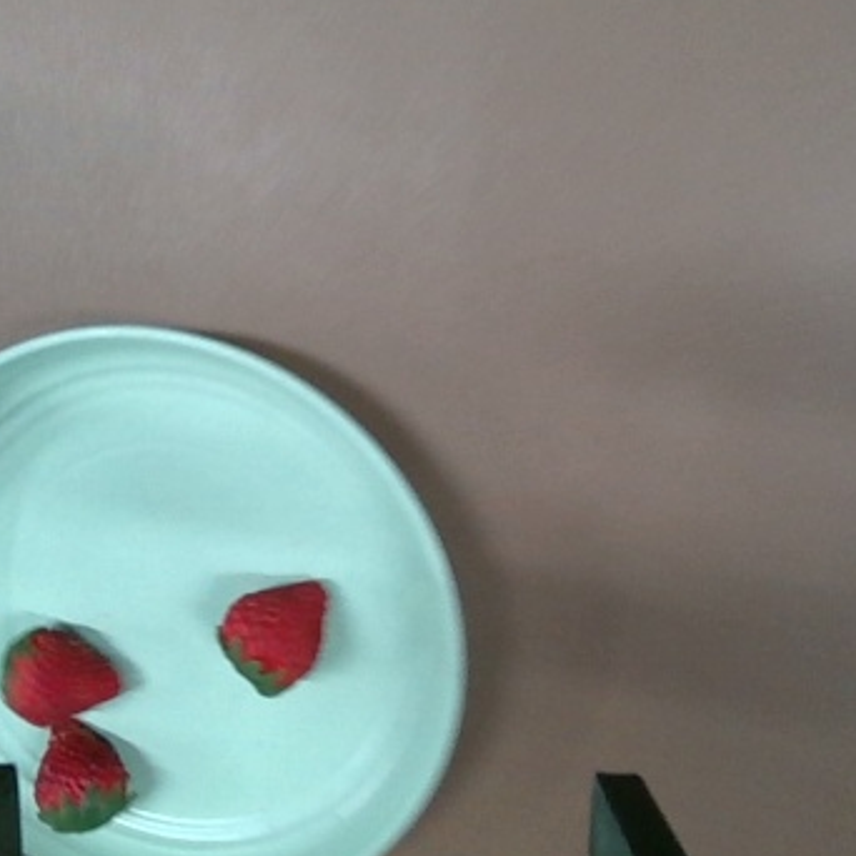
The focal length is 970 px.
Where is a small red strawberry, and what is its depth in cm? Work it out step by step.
Pixel: (269, 636)
Edges: (239, 669), (322, 586)
Size in the image = sqrt((322 - 239)^2 + (669 - 586)^2) = 117 px
Real size: about 3.6 cm
Distance = focal length * real size / size in the image = 970 * 3.6 / 117 = 29.8 cm
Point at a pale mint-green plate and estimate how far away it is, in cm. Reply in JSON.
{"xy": [113, 476], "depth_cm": 31.7}
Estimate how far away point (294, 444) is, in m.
0.300
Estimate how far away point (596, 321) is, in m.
0.281
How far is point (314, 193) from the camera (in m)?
0.287
